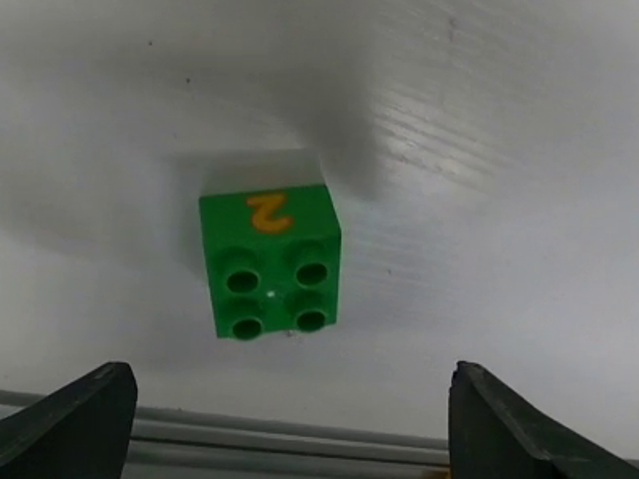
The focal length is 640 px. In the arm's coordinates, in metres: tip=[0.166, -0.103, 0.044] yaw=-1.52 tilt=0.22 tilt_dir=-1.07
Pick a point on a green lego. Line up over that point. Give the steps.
Green lego: pixel (270, 243)
Going straight down, the gripper lands at: (258, 332)
Offset right in the image: about 0.004 m
Offset up in the image: about 0.027 m
Image right, in the arm's axes = (cos(yaw), sin(yaw)) = (cos(-1.52), sin(-1.52)) = (0.051, -0.999)
Image up, in the arm's axes = (-sin(yaw), cos(yaw)) = (0.999, 0.051)
Move = offset right * image right + offset up * image up = 0.004 * (0.051, -0.999) + 0.027 * (0.999, 0.051) = (0.027, -0.003) m
Goal = tip + move = (0.166, -0.103) + (0.027, -0.003) = (0.193, -0.106) m
Length of the move = sqrt(0.027^2 + (-0.003)^2) = 0.027 m
Already lined up (within 0.02 m)? 0.027 >= 0.02, so no
